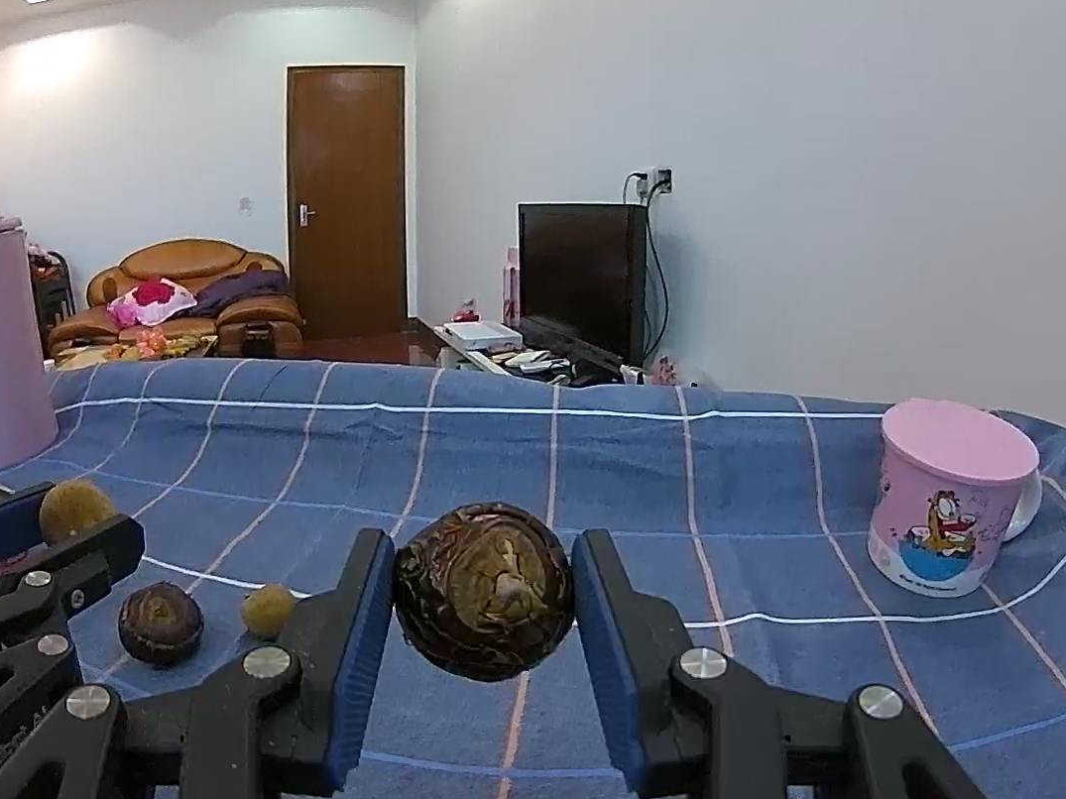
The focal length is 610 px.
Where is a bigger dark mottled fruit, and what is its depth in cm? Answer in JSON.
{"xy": [484, 603], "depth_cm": 10.6}
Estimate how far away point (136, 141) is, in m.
3.588
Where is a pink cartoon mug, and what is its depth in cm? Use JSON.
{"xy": [951, 499], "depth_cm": 23.6}
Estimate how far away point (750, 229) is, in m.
1.322
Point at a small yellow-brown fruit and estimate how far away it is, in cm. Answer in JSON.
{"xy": [269, 609], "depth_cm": 25.0}
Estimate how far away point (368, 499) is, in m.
0.387
